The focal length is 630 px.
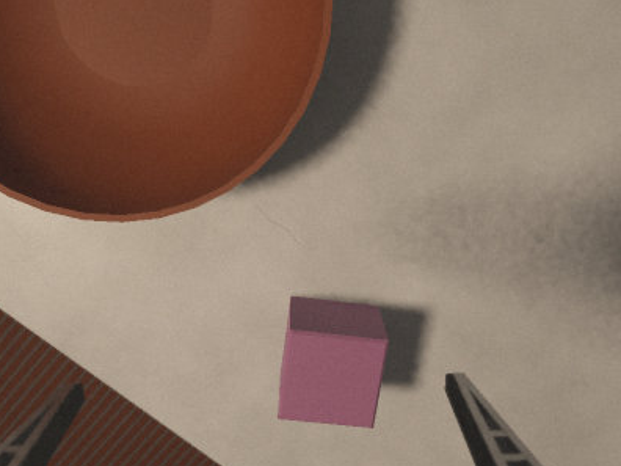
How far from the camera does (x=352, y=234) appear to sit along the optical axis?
1.041ft

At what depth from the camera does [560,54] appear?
29.7 centimetres

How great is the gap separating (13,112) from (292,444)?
0.714 feet

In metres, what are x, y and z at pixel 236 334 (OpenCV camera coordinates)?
(-0.039, 0.053, 0.330)

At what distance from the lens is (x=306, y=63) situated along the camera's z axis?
0.254 m

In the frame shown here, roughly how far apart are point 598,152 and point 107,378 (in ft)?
0.907

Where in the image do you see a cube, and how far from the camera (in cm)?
(331,363), 28.5 cm

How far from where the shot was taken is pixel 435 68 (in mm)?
297

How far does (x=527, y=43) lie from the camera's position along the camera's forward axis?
0.968ft

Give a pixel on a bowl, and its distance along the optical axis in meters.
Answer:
[123,63], 0.290 meters

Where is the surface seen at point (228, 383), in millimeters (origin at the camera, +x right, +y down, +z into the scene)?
(-44, 80, 337)

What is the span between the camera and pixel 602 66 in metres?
0.298

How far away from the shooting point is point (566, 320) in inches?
13.06

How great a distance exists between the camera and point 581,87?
0.301 metres
